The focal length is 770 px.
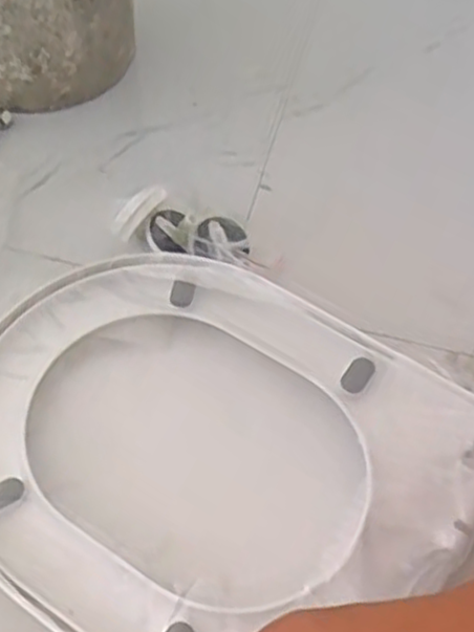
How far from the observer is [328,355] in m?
0.649

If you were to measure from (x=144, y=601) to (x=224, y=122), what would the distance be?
0.511m

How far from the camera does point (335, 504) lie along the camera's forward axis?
56.8 centimetres

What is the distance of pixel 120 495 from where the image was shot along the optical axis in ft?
1.899

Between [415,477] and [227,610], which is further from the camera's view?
[415,477]

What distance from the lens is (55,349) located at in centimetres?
64.7

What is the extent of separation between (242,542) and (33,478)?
164 millimetres

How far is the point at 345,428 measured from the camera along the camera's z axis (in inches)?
23.92

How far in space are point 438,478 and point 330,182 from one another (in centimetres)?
47.1

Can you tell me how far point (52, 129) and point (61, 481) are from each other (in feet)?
1.258

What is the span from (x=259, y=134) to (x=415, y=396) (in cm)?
35.2

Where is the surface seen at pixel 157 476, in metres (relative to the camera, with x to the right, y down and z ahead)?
(-0.060, 0.122, 0.587)

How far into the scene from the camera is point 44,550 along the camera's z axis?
55.4cm

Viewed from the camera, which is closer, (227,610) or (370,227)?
(227,610)

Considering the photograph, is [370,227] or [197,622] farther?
[370,227]

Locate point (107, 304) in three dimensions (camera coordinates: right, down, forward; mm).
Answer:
(-113, -10, 670)

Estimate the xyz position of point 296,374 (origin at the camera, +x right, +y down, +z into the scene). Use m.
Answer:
(0.048, 0.048, 0.633)

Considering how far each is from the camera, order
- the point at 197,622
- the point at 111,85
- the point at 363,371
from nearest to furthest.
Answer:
the point at 197,622, the point at 363,371, the point at 111,85

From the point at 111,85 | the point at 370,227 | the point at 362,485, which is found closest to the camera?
the point at 362,485

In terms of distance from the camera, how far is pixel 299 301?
26.33 inches

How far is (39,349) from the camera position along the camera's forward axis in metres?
0.644

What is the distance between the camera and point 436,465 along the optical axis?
0.596 meters

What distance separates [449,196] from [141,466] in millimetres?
610
